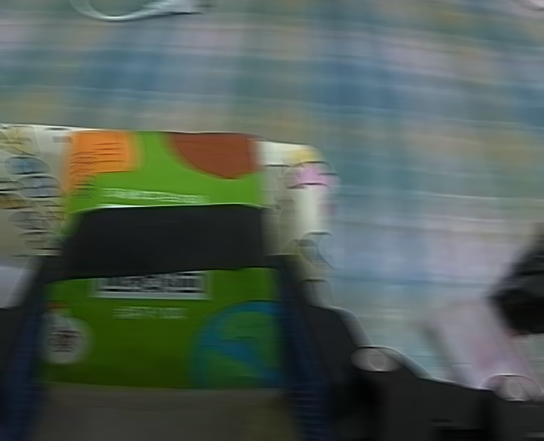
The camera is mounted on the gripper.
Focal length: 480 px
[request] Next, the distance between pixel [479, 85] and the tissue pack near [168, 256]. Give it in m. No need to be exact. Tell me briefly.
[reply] Looks like 0.33 m.
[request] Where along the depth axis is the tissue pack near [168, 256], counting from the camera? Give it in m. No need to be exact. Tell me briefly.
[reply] Close to 0.10 m.
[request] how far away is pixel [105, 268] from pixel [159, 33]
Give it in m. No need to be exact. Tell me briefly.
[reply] Estimated: 0.33 m.
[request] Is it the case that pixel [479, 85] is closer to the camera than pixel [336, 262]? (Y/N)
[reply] N
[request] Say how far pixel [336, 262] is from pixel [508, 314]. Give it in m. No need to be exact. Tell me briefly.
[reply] About 0.09 m.
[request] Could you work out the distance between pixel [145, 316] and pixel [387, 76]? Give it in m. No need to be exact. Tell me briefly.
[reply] About 0.31 m.
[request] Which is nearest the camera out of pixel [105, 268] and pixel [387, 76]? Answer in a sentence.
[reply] It's pixel [105, 268].
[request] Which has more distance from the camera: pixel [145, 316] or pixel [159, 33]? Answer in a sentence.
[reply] The more distant is pixel [159, 33].
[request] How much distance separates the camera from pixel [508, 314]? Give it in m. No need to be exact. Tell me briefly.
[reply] Estimated at 0.21 m.
